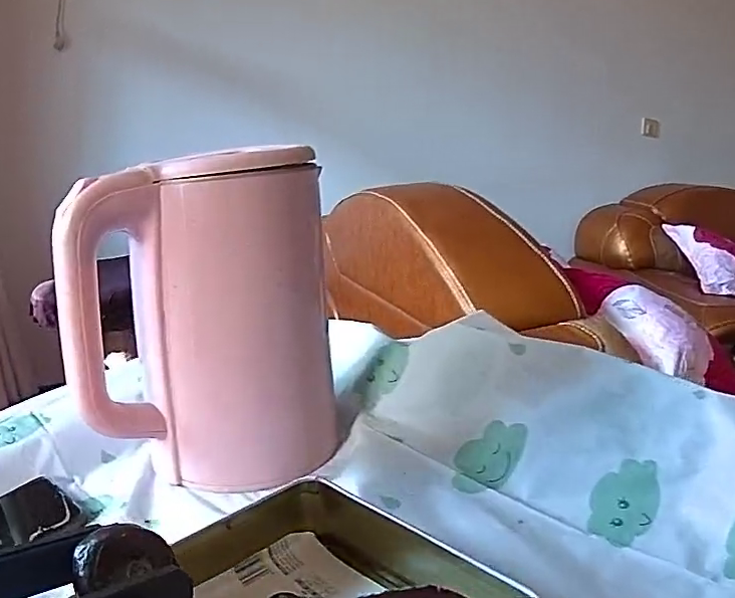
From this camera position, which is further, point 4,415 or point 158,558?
point 4,415

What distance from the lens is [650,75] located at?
8.538 ft

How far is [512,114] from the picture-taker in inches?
98.93

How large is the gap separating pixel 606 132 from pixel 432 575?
8.990 feet

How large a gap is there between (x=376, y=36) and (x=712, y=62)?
1715 mm

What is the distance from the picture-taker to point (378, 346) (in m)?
0.496

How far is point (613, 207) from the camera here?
2593 mm

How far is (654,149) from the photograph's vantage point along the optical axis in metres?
2.689

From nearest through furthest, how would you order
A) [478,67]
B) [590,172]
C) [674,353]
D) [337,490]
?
[337,490] → [674,353] → [478,67] → [590,172]

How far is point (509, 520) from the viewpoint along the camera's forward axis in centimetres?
34.1

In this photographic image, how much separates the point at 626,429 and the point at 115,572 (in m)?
0.319

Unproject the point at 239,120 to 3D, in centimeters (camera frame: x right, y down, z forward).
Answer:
(-48.4, -70.1, 227.0)

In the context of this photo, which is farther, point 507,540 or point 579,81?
point 579,81

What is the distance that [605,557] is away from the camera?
30.4 centimetres

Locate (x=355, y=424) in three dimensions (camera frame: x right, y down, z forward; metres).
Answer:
(-0.009, 0.091, 0.440)

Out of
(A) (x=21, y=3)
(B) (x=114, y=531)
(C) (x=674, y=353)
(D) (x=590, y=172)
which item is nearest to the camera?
(B) (x=114, y=531)

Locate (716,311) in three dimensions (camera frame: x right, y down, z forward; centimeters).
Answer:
(118.9, -1.6, 189.0)

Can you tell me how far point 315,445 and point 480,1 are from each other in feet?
8.014

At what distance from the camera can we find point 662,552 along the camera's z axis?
0.992 ft

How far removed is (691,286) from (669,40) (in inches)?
52.86

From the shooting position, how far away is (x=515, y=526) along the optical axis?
33.3 cm

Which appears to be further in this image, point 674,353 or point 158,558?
point 674,353

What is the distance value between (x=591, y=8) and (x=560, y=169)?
2.630ft
